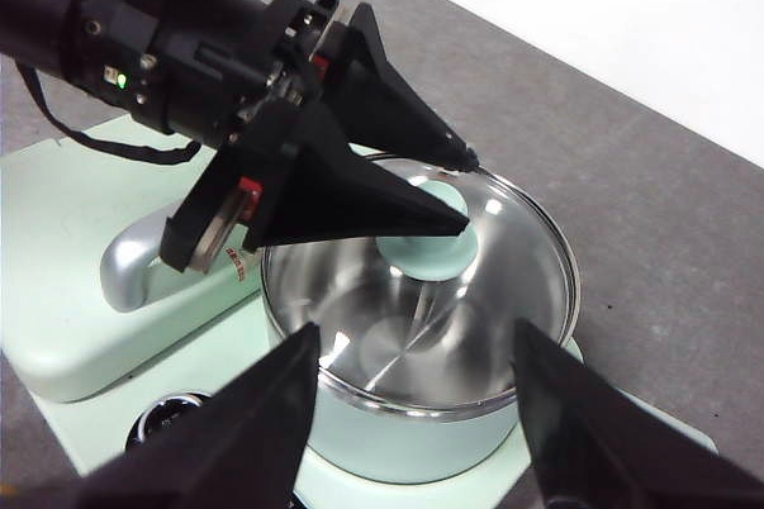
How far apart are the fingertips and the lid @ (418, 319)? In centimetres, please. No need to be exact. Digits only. 23
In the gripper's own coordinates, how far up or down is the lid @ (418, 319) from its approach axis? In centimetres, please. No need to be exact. 12 down
